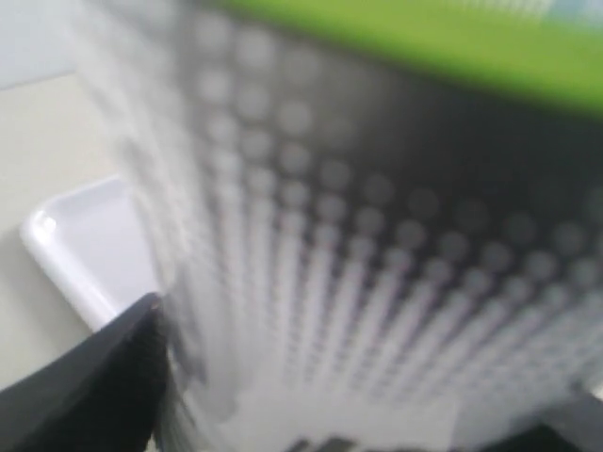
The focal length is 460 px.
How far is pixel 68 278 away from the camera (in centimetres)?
25.1

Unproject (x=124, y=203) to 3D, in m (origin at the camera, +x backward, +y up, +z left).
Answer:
(-0.312, 0.001, 0.117)

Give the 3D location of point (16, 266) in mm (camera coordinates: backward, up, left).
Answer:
(-259, -34, 157)

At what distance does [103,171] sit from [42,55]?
178mm

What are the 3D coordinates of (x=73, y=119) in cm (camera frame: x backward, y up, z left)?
(-39.8, 7.3, 19.3)

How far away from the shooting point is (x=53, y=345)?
223mm

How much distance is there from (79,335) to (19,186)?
141 millimetres

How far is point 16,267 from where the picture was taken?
0.26 meters

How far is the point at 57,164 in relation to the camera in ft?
1.12

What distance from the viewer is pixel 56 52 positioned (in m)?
0.45

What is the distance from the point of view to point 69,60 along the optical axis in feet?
1.51

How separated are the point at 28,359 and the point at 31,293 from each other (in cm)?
4.2

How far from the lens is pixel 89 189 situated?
313 millimetres

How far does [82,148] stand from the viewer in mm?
363

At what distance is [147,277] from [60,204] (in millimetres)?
85

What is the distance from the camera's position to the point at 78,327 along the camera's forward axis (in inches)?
9.14
